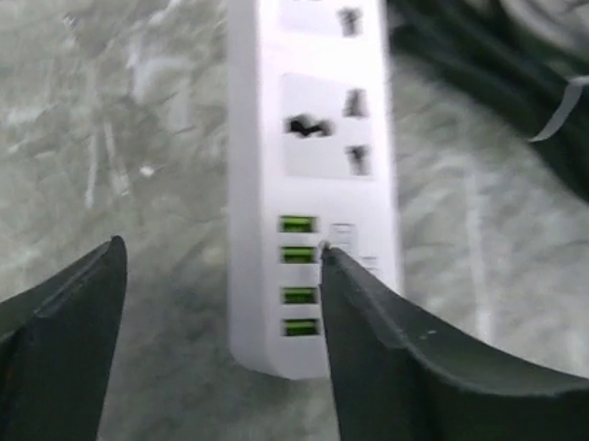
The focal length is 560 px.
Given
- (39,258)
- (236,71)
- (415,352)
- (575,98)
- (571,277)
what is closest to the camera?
(415,352)

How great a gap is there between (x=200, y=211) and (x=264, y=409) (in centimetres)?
7.1

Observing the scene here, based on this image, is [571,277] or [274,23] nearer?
[274,23]

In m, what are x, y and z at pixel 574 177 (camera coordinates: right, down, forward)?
(0.126, -0.020, 0.261)

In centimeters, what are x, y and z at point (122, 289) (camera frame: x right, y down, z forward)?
(-4.5, 1.8, 14.3)

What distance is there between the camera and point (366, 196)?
0.186 metres

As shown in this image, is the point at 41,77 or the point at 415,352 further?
the point at 41,77

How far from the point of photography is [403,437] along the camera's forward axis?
0.075 meters

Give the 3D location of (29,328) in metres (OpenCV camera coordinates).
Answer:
(-0.042, 0.017, 0.085)

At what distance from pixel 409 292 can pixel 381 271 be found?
0.045 metres

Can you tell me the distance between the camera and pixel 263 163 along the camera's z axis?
17.1 centimetres

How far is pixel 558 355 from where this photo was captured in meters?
0.255

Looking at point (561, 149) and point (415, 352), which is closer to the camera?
point (415, 352)

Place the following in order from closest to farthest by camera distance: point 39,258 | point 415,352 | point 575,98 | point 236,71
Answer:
1. point 415,352
2. point 39,258
3. point 236,71
4. point 575,98

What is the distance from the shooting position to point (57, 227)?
0.556ft

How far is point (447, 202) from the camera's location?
0.239 metres

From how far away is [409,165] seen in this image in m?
0.233

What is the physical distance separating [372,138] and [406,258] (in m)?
0.059

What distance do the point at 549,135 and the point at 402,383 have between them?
205 millimetres

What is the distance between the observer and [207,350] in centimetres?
18.6

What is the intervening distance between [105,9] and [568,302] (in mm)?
231

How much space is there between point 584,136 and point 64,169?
210mm

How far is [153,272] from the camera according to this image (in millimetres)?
181
